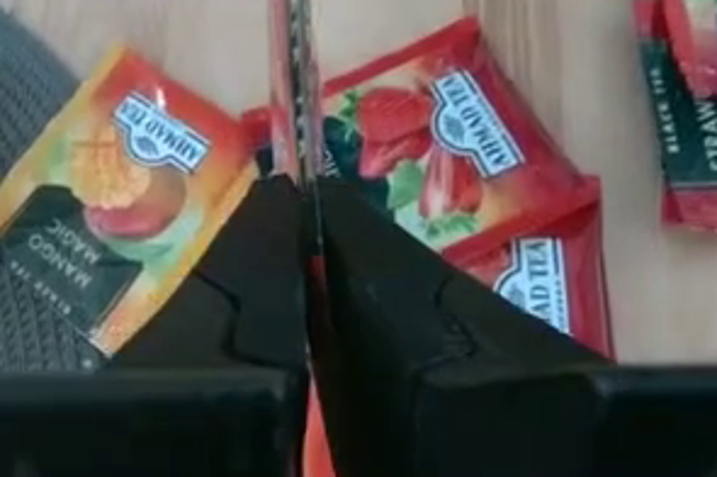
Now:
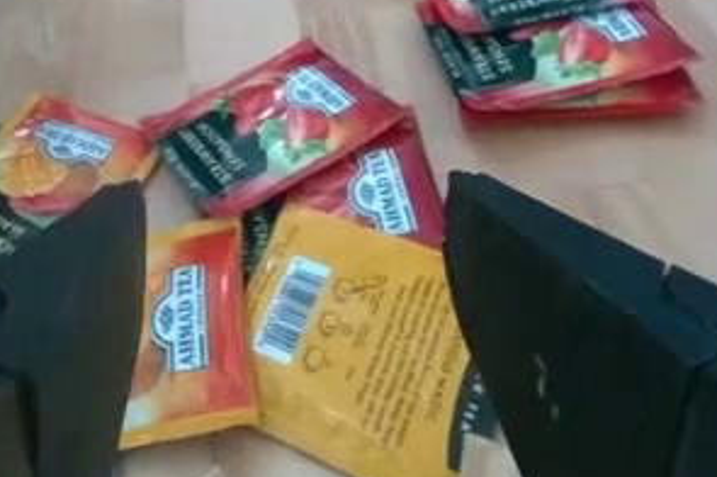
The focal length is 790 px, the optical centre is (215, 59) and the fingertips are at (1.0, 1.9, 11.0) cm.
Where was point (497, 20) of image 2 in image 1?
out of view
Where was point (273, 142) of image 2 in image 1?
[405, 202]
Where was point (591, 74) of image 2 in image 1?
out of view
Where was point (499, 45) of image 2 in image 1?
out of view
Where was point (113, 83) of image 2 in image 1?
[213, 40]
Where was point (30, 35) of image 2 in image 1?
out of view
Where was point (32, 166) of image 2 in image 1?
[111, 163]
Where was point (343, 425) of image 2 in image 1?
out of view
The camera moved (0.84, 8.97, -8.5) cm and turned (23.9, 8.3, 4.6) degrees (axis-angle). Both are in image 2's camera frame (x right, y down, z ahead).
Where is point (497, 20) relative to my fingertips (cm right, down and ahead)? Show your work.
Match in image 1: out of view, so can't triangulate
Depth ≈ 27.8 cm
Right of the camera = (x - centre x) · depth / focal length = (497 - 215) · 27.8 / 790 = 9.9 cm
Down from the camera = (y - centre y) · depth / focal length = (20 - 59) · 27.8 / 790 = -1.4 cm
Offset = (right, down, depth) - fingertips = (9.9, -1.4, 27.8) - (1.0, 1.9, 11.0) = (8.9, -3.3, 16.8) cm
Between the fingers? no
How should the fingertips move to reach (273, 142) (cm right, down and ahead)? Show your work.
Match in image 1: (405, 202)
Lens distortion: small
Corrected for the turn = (405, 202) rotated by (-23.9, -8.3, -4.6) degrees = (336, 570)
Parallax in y = 570 - 142 = 428 px
Pixels from centre = 570 - 59 = 511 px
Depth = (focal length · move down - pixels from centre · move ahead) / parallax = (790 · 8.97 - 511 · (-8.5)) / 428 = (7086.3 - (-4343.5)) / 428 = 11429.8 / 428 = 26.7 cm
Right of the camera = (x - centre x) · depth / focal length = (273 - 215) · 26.7 / 790 = 2.0 cm
Down from the camera = (y - centre y) · depth / focal length = (142 - 59) · 26.7 / 790 = 2.8 cm
Offset = (right, down, depth) - fingertips = (2.0, 2.8, 26.7) - (1.0, 1.9, 11.0) = (1.0, 0.9, 15.7) cm
Between the fingers? no
